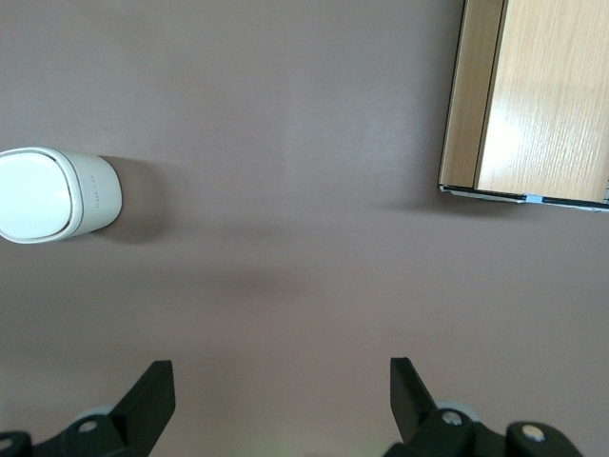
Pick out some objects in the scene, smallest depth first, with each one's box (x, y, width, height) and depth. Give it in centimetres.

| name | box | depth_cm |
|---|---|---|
| light wooden cabinet | [440, 0, 169, 208] | 42.2 |
| white trash can | [0, 147, 122, 97] | 49.0 |

